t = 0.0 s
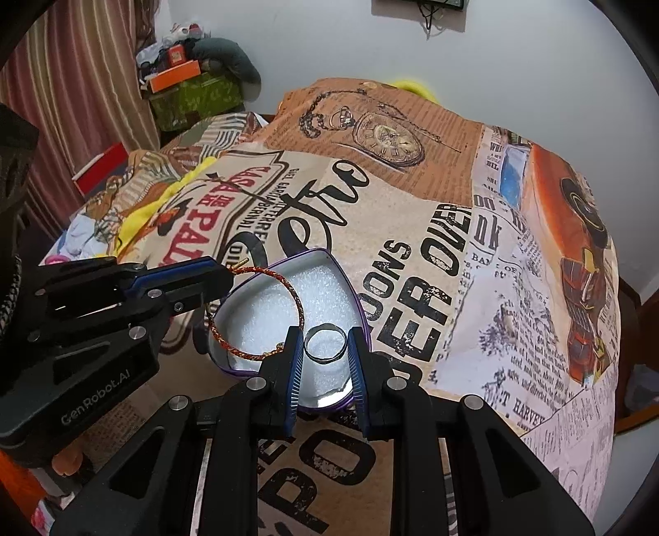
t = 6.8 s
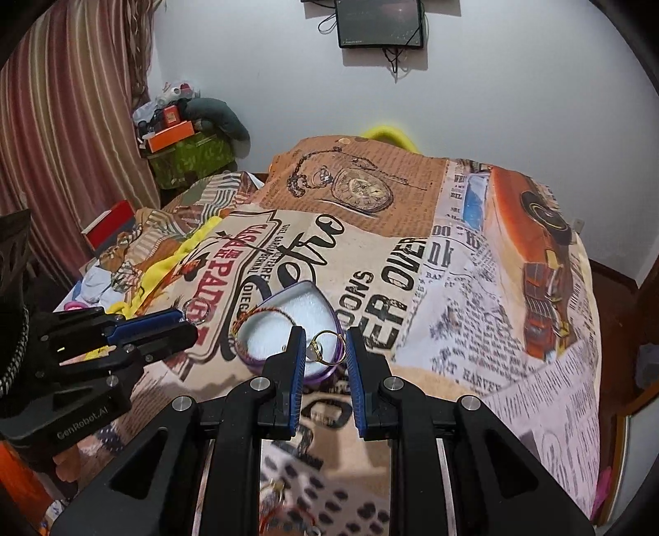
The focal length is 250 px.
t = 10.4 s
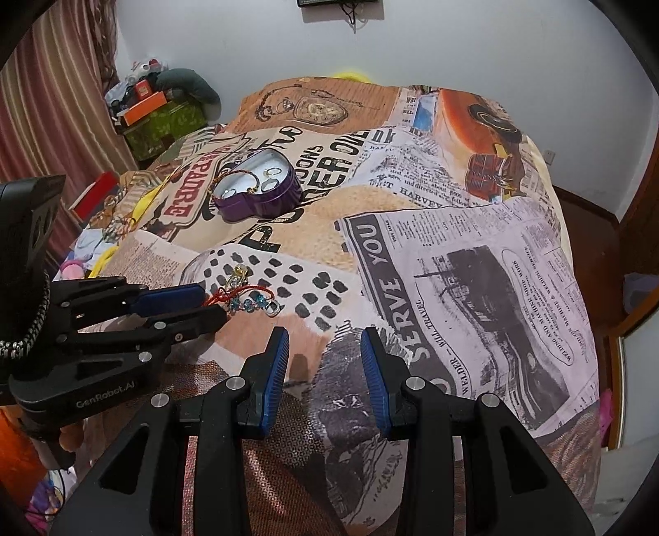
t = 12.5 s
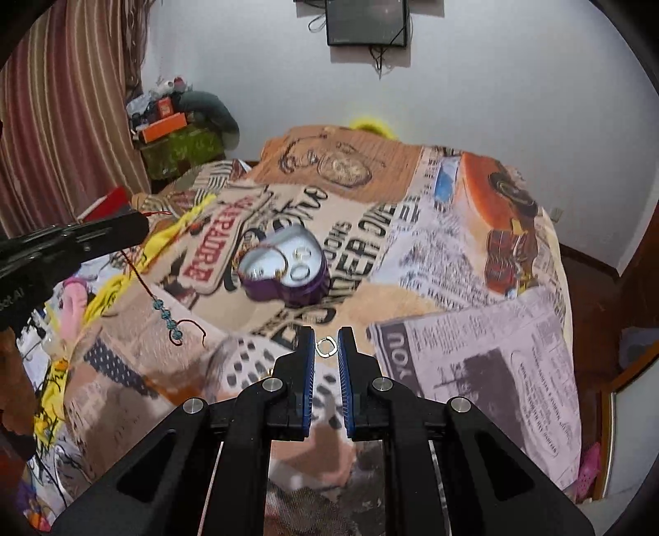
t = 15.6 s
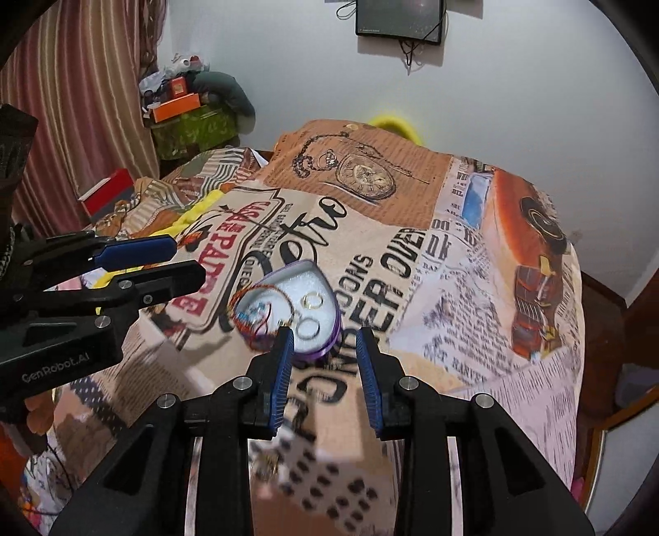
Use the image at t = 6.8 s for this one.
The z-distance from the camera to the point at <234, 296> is 29.6 centimetres.
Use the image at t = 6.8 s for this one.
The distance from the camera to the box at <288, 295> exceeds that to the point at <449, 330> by 3.6 centimetres.
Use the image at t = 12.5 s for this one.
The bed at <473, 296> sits 26.4 centimetres from the camera.
